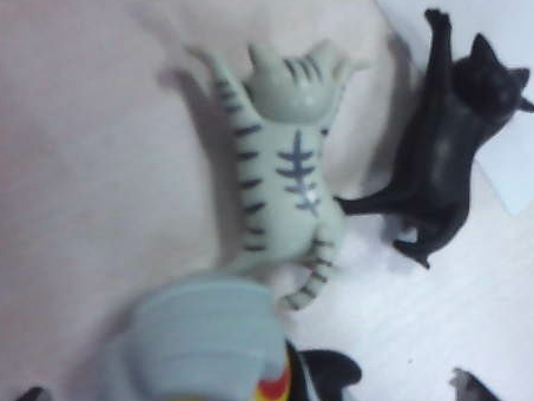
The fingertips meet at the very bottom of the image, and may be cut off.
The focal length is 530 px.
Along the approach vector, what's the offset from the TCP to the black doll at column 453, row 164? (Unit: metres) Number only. 0.047
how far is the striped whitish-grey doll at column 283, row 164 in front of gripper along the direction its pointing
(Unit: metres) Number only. 0.035
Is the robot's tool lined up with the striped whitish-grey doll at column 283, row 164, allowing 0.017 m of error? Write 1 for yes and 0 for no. 0
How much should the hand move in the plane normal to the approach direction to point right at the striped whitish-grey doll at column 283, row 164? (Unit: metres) right by 0.005; up by 0.029
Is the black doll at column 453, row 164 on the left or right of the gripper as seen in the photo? right
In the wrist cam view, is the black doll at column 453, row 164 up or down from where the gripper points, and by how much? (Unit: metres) up by 0.022
